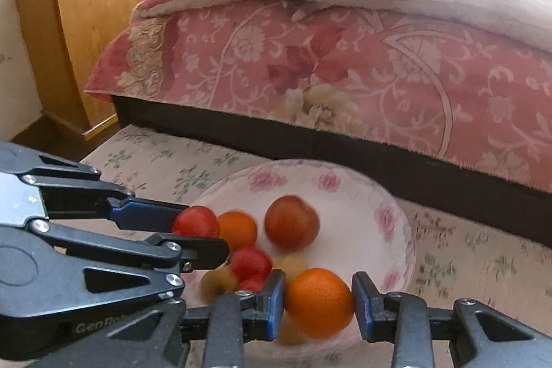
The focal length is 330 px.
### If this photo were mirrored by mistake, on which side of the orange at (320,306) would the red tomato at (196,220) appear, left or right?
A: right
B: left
A

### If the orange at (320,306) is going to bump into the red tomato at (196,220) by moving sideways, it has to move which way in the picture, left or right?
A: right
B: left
B

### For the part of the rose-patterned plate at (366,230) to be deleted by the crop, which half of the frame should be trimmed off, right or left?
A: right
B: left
A

